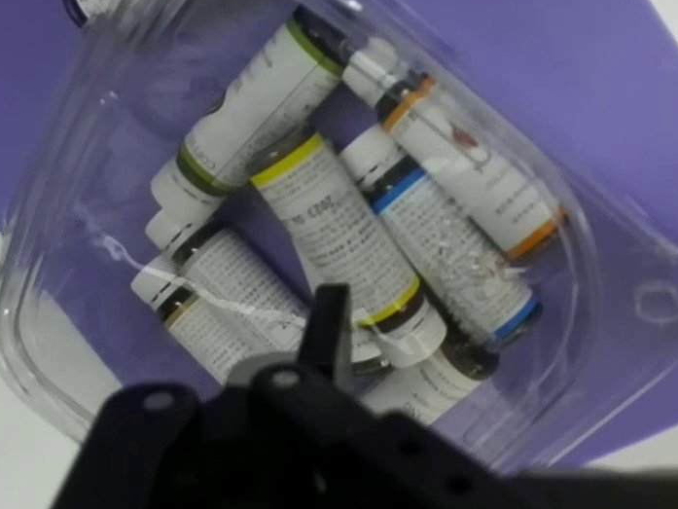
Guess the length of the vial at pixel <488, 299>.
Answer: 0.079 m.
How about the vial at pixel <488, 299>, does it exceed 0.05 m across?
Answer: No.
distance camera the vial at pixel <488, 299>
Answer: 0.218 m.
